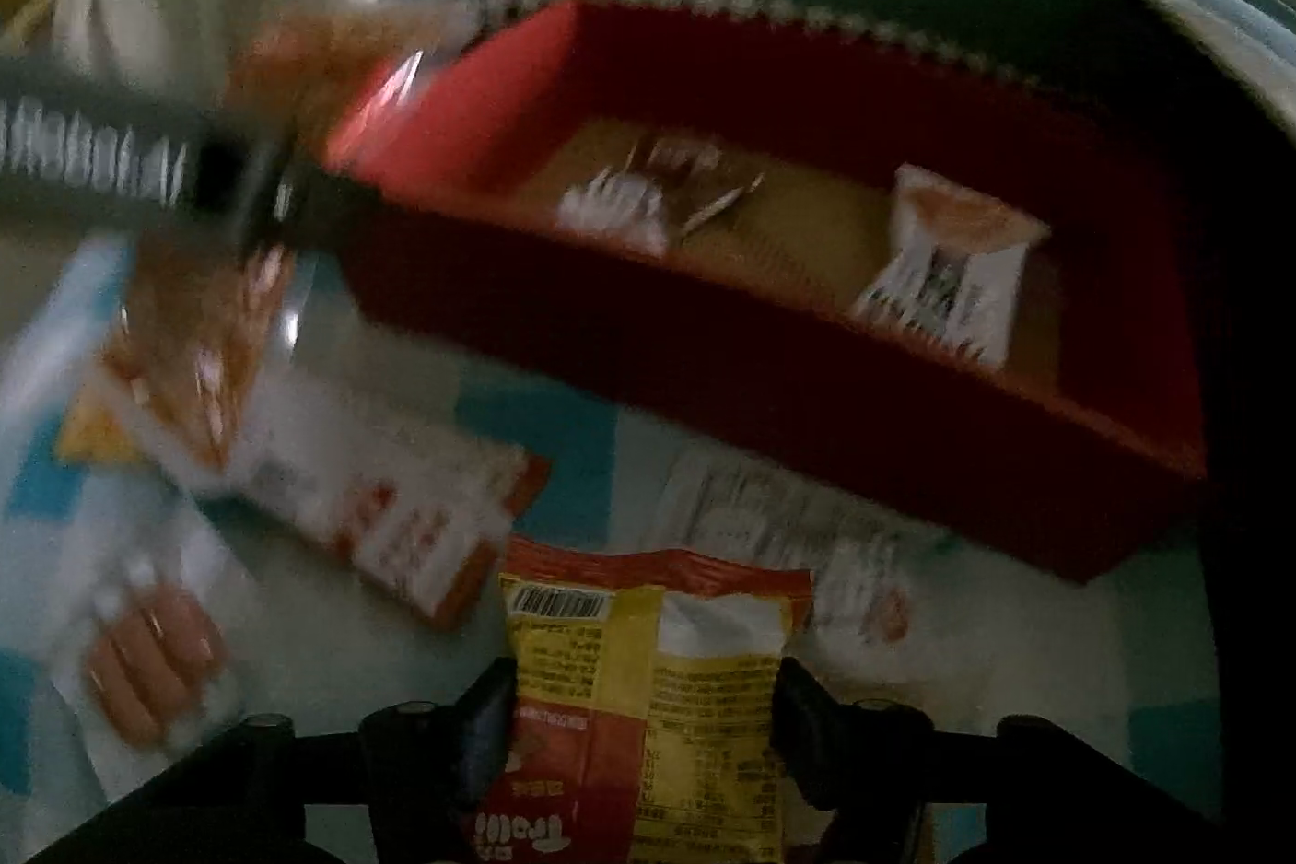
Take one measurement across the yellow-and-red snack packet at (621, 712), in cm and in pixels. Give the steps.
Physical size ≈ 4.8 cm
Opposite edges: (517, 701), (769, 729)
Size in the image = √((769 - 517)² + (729 - 701)²) = 254 px
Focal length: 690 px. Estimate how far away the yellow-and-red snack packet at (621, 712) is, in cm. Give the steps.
Depth = focal length × physical size / size in the image = 690 × 4.8 / 254 = 13.0 cm
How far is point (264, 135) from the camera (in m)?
0.079
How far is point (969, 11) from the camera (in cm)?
23.8
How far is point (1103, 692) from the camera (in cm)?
18.0
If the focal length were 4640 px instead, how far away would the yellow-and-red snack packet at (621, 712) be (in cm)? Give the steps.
Depth = focal length × physical size / size in the image = 4640 × 4.8 / 254 = 87.7 cm
